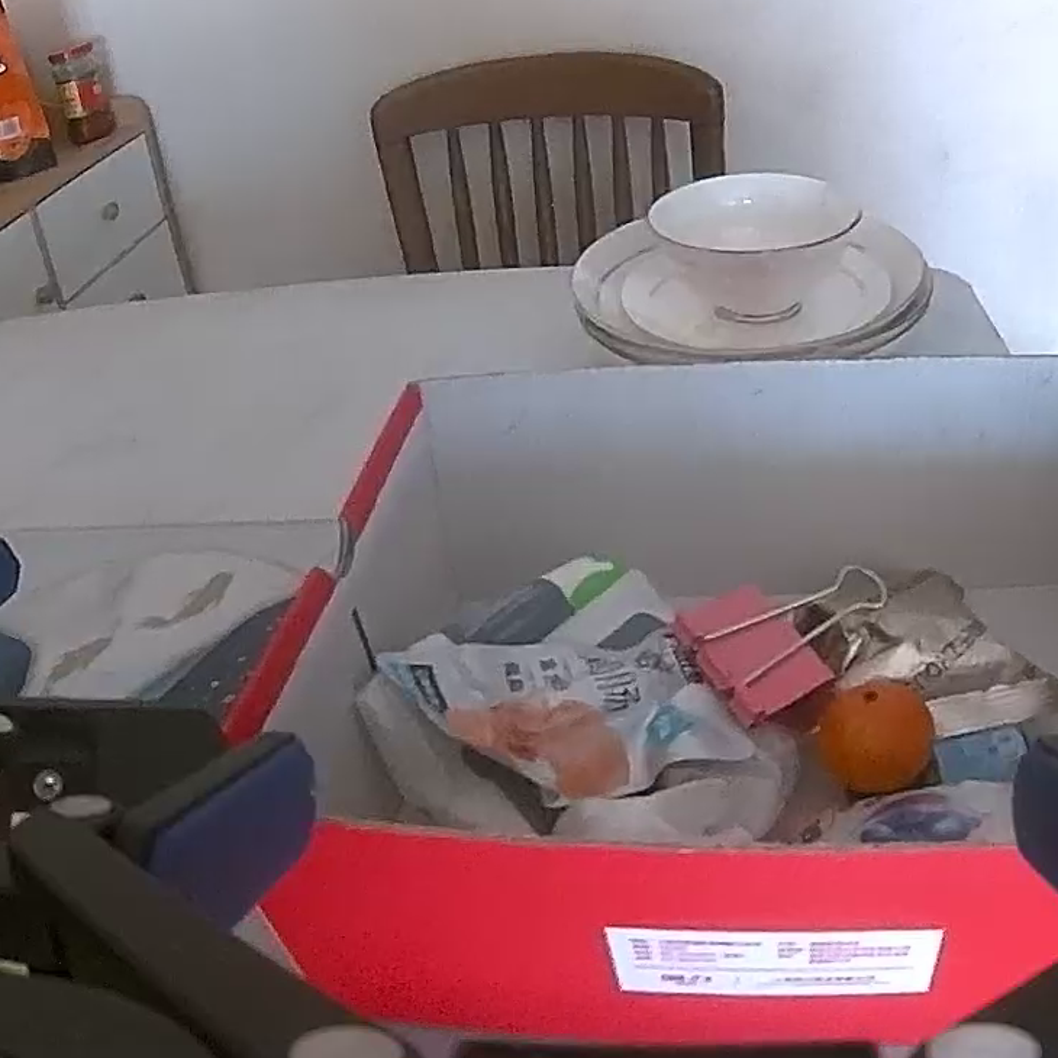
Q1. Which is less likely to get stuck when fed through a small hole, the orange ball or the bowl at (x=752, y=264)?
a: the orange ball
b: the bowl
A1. a

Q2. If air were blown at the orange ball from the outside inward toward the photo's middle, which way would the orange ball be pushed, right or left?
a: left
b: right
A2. a

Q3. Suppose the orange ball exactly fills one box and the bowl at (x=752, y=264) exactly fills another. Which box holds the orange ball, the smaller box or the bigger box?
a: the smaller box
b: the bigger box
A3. a

